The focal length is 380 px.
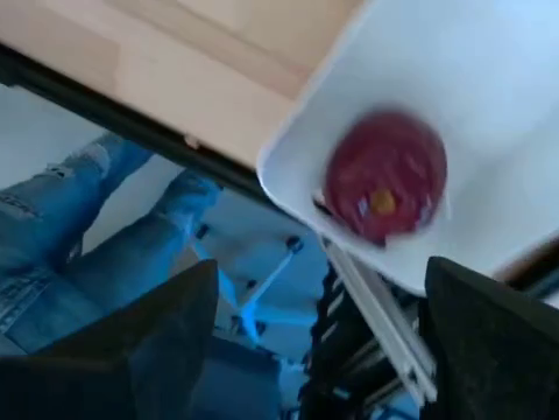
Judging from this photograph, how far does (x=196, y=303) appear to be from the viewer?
0.081 metres

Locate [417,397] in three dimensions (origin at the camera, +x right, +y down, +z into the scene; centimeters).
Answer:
(9.7, 13.1, 26.1)

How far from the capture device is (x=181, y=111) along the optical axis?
0.998 feet

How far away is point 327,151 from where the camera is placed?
232 millimetres

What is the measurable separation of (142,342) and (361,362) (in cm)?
40.4

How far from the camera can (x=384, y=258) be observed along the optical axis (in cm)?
23.0

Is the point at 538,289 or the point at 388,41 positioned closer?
the point at 388,41

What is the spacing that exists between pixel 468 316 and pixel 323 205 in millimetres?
145

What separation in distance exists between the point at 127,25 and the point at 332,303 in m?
0.379

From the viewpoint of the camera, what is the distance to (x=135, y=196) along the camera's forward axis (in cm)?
117.5

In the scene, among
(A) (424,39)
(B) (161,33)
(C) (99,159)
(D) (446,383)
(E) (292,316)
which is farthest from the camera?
(E) (292,316)

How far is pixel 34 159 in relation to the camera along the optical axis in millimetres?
1339

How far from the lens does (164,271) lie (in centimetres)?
81.8

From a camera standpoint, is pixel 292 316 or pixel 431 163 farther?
pixel 292 316

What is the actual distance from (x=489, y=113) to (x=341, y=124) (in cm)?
9.2

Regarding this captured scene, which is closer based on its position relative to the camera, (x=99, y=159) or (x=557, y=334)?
(x=557, y=334)

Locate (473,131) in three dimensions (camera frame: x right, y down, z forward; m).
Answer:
(0.127, -0.051, 0.243)

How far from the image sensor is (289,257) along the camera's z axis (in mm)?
1435

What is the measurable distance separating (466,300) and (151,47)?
0.272 m

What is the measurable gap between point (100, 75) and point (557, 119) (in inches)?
12.63

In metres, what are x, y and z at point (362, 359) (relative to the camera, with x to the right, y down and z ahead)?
(0.092, 0.165, 0.415)

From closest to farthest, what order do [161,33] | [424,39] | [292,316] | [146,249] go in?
1. [424,39]
2. [161,33]
3. [146,249]
4. [292,316]

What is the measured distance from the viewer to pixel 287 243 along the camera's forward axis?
4.615 ft
